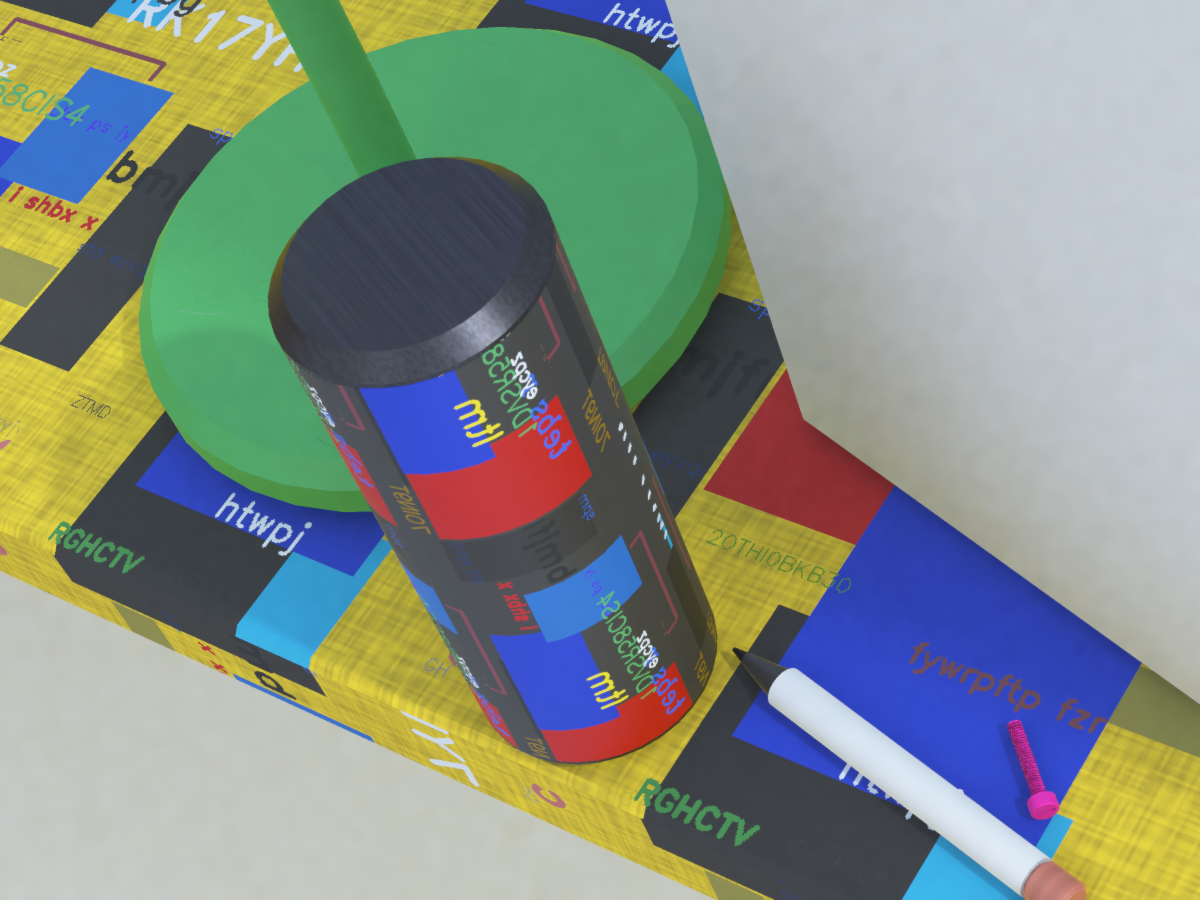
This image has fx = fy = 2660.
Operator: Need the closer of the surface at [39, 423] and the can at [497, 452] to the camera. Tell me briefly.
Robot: the can at [497, 452]
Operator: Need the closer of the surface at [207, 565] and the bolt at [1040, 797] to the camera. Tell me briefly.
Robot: the bolt at [1040, 797]
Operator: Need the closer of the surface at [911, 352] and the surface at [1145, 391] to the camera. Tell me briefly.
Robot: the surface at [1145, 391]
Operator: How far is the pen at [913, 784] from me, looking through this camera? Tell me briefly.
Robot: It's 519 mm away.
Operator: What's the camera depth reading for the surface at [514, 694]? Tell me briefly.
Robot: Approximately 531 mm.
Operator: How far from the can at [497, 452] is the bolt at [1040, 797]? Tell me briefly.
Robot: roughly 130 mm
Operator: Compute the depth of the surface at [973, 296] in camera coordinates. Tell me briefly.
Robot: 475 mm or so.
